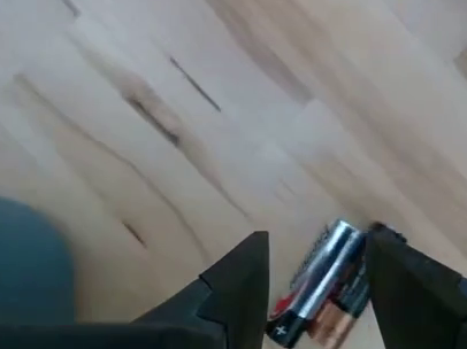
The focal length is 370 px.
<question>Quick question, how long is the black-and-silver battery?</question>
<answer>2 in</answer>
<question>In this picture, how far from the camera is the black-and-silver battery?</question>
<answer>5 in</answer>
